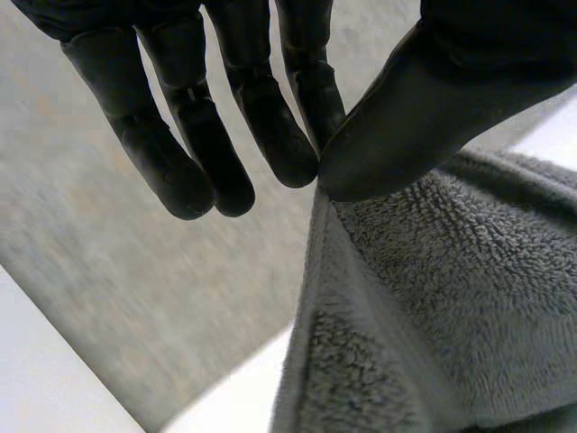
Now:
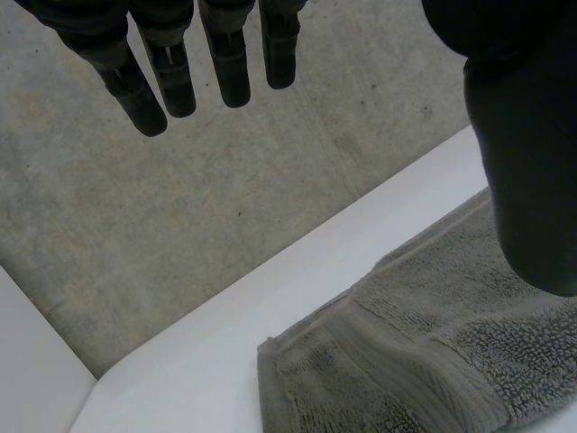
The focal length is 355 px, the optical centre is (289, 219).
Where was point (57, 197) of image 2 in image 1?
[111, 277]
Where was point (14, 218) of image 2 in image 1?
[76, 299]
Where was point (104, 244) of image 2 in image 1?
[153, 315]
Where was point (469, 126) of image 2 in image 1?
hidden
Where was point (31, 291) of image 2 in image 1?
[92, 363]
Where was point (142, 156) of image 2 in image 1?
[182, 233]
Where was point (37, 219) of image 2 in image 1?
[95, 298]
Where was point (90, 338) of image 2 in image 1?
[146, 402]
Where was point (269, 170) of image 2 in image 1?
[296, 234]
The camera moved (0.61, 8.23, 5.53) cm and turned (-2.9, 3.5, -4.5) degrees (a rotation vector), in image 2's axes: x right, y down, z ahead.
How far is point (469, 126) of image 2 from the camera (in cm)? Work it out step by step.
Same point in image 1: hidden, so can't triangulate
Estimated depth ≈ 71.4 cm
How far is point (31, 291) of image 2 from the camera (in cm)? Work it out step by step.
Same point in image 1: (92, 363)
Lens distortion: small
Without the rotation = (92, 363) rotated by (2.9, -3.5, 4.5) degrees = (56, 331)
Shift in y = 331 − 291 = 40 px
Pixels from centre = 331 − 219 = 112 px
Depth = (focal length × move down − pixels from centre × move ahead) ÷ shift = (355 × 8.23 − 112 × 5.53) ÷ 40 = (2921.65 − 619.36) ÷ 40 = 2302.29 ÷ 40 = 57.6 cm
